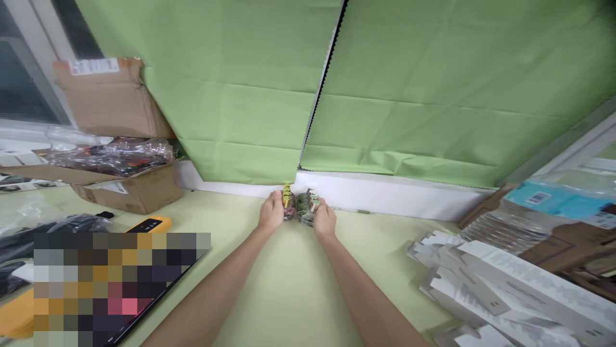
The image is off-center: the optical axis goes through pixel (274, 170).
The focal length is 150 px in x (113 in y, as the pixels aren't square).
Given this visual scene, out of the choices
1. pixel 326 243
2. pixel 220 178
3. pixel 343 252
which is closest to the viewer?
pixel 343 252

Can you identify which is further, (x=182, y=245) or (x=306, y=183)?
(x=306, y=183)

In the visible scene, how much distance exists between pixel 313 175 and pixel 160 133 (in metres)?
0.441

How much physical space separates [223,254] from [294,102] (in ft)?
1.585

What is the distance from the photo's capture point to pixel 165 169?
1.324 feet

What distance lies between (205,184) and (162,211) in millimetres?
151

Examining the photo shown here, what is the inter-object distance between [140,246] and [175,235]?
7.2cm

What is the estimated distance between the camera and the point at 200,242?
33.0 cm

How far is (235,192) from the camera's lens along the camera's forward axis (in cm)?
50.7

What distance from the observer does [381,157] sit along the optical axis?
1.688 ft

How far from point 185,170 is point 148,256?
302mm

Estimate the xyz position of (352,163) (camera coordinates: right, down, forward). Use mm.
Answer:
(277, -34, 531)

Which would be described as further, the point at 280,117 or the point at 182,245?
the point at 280,117

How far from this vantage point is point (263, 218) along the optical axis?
358mm

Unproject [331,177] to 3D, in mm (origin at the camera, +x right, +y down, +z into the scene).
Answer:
(175, 28, 454)

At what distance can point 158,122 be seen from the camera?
14.70 inches

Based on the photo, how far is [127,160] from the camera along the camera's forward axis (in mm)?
405

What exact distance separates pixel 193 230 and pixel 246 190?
0.200 metres

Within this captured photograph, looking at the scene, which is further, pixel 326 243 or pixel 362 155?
pixel 362 155

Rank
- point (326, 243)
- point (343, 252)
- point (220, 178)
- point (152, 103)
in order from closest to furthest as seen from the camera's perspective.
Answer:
1. point (343, 252)
2. point (326, 243)
3. point (152, 103)
4. point (220, 178)

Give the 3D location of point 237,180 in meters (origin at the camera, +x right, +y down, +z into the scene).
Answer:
(-0.116, 0.043, 0.479)

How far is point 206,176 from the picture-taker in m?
0.472

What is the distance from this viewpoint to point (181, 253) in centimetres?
32.5
